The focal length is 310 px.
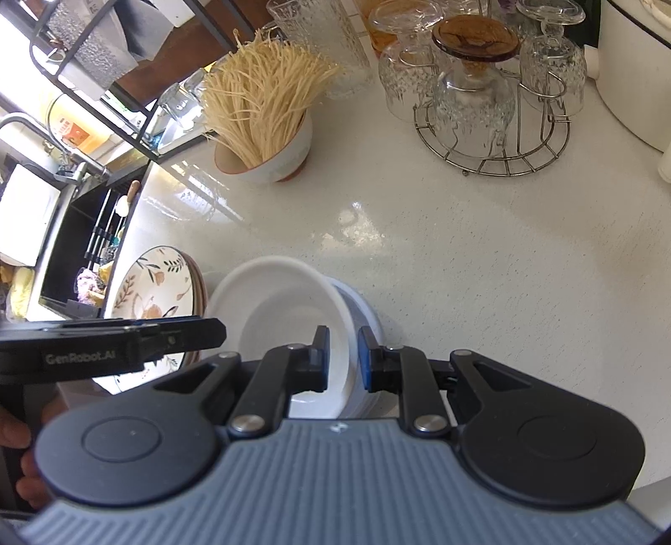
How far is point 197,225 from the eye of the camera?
39.1 cm

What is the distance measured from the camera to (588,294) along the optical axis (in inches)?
7.39

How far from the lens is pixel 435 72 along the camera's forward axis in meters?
0.205

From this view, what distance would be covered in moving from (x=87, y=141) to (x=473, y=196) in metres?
1.003

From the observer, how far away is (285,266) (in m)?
0.169

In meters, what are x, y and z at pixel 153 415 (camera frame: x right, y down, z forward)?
(-0.039, 0.033, 0.051)

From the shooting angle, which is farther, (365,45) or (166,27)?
(365,45)

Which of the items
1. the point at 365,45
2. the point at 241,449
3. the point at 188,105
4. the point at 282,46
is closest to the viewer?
the point at 241,449

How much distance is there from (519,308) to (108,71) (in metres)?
0.596

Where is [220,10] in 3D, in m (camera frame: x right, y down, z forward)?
(-0.164, -0.340, 0.303)

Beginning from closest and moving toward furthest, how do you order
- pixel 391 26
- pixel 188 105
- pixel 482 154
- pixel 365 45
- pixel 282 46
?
1. pixel 391 26
2. pixel 482 154
3. pixel 282 46
4. pixel 365 45
5. pixel 188 105

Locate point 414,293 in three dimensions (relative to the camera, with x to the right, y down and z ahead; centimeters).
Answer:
(6.1, 2.9, 24.8)

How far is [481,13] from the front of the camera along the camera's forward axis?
0.175 metres

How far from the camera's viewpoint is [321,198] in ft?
1.054

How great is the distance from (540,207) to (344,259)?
0.185 meters

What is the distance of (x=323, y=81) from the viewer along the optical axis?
27.4 centimetres

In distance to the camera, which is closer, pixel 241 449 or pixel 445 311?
pixel 241 449

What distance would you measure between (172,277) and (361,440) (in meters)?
0.344

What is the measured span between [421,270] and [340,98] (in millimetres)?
259

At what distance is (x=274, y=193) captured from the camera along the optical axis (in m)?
0.352

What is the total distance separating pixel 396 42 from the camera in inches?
8.93

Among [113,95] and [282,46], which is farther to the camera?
[113,95]

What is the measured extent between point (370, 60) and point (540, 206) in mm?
312
